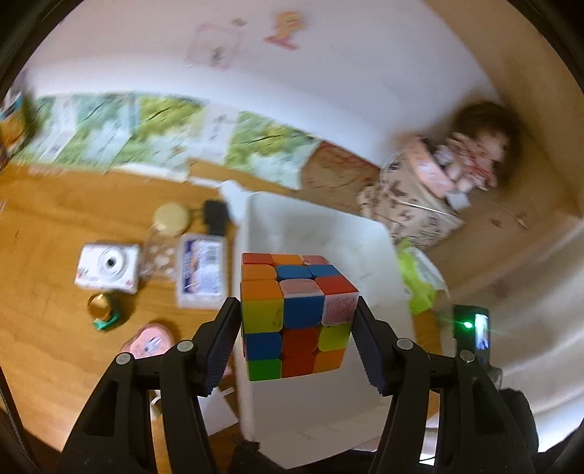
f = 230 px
(1) Range to the surface at 194,172?
Solution: Close to 13.9 inches.
(2) If I drew a straight line from the surface at 361,271 to the surface at 373,83, how long would it be?
Solution: Somewhere around 13.3 inches.
(3) how far between the surface at 127,307 and the surface at 454,260
Solution: I'd say 24.4 inches.
(4) How far away from the viewer does the surface at 373,83 sit?
Solution: Around 11.3 inches.
(5) The surface at 361,271 is how far from the camera?
Solution: 15.7 inches.
